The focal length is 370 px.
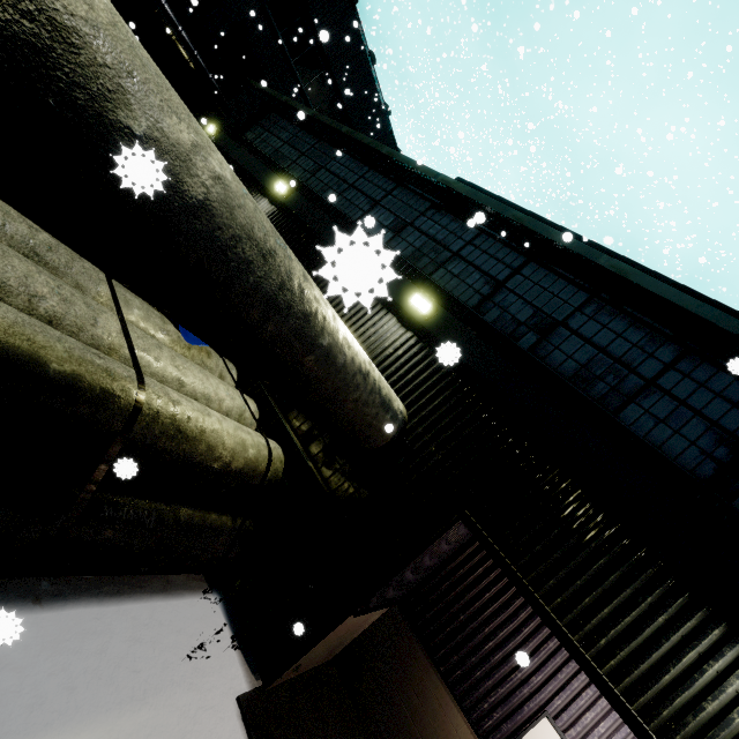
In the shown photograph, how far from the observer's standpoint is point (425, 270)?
23.8ft

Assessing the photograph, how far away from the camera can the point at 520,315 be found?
611 cm

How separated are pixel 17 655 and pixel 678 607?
20.2ft

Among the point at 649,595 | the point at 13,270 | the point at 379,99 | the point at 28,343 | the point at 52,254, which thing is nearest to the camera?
the point at 28,343

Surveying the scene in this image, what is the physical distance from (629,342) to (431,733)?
21.4 feet

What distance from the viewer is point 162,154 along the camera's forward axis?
187 cm

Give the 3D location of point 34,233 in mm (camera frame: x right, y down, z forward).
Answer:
(-3858, -1561, 4250)

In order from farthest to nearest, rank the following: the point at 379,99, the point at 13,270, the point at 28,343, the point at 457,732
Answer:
the point at 379,99 → the point at 457,732 → the point at 13,270 → the point at 28,343

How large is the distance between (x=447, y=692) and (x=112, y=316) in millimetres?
7176

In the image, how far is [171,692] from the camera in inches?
152

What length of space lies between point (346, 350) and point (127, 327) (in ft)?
9.18

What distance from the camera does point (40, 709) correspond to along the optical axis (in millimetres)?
2926

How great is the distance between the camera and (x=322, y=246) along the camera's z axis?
27.6 ft

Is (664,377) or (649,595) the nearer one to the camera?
(649,595)

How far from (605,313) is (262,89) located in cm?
1412

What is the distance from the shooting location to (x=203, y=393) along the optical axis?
5.45 metres

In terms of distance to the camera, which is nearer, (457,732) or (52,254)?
(52,254)

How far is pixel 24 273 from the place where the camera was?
11.6 feet

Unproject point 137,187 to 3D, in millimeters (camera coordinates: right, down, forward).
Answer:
(-968, -760, 1545)

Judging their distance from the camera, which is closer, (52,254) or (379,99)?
(52,254)

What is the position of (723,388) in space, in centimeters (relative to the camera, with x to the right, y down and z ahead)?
(449, 24, 468)

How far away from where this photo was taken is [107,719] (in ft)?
10.6

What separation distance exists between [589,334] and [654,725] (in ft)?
14.7
